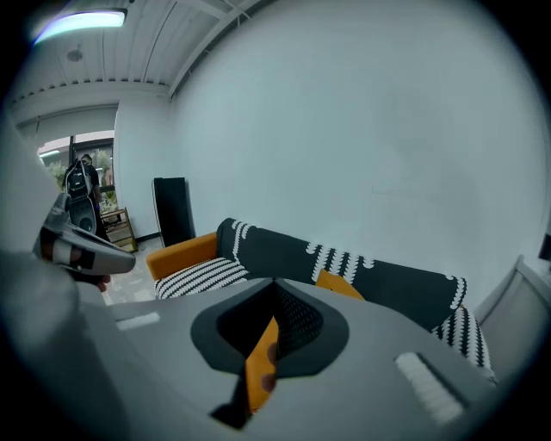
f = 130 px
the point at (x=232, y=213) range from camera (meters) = 1.05
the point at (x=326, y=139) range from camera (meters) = 0.52
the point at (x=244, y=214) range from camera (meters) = 0.96
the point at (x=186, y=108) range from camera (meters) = 1.32
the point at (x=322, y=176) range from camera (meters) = 0.57
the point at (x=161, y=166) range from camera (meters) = 1.88
